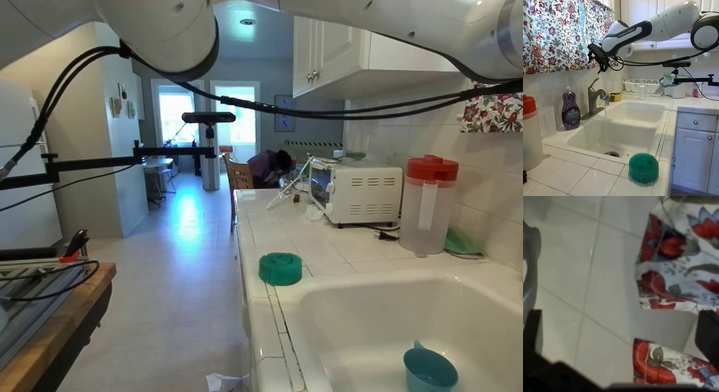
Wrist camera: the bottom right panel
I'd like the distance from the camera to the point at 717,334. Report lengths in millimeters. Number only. 151
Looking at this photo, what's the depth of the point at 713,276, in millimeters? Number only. 137
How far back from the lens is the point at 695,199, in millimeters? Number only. 135
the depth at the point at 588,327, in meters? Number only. 0.337
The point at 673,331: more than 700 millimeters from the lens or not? No.
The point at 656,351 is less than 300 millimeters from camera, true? Yes.
